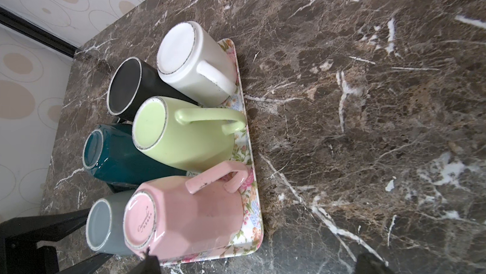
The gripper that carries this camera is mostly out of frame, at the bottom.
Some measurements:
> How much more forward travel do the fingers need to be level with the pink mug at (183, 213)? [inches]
~3 in.
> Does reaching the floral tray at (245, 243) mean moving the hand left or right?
Left.
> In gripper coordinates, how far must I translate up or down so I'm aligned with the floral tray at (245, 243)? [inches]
Down by 5 in.
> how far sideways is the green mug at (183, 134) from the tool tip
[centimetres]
Left by 8 cm.
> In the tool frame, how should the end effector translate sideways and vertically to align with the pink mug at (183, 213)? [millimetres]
Left by 70 mm, down by 41 mm.
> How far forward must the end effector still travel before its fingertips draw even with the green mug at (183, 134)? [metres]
~0.14 m.
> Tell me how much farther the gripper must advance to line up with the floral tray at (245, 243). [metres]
~0.11 m.
